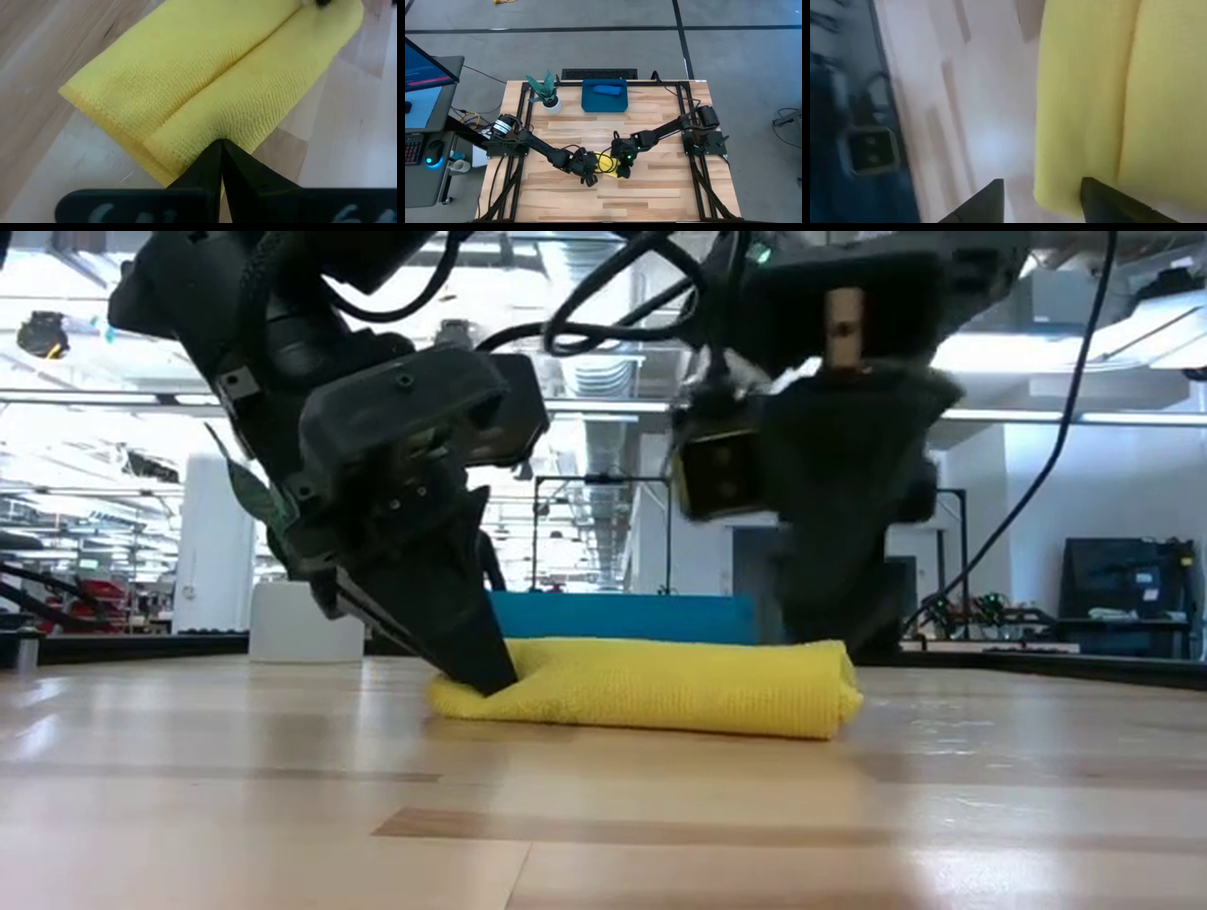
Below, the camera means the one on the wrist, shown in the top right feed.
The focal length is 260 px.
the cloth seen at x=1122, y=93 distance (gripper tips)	5.0 cm
